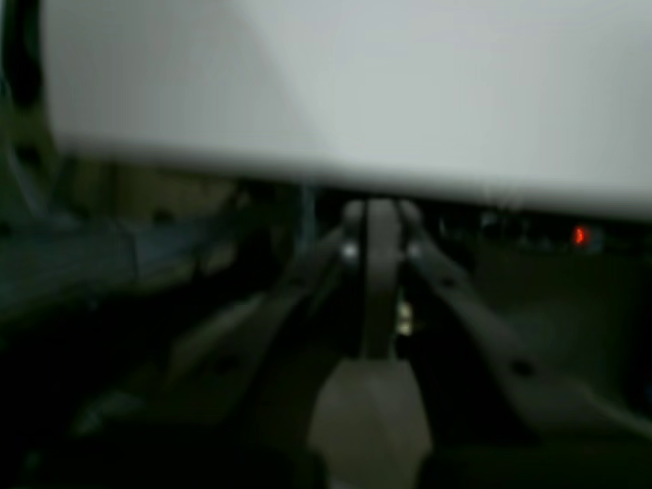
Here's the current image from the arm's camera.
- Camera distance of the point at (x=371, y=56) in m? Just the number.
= 0.134
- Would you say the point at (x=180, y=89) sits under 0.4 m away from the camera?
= Yes.
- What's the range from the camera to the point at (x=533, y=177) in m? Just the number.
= 0.115
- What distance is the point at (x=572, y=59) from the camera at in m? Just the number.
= 0.104
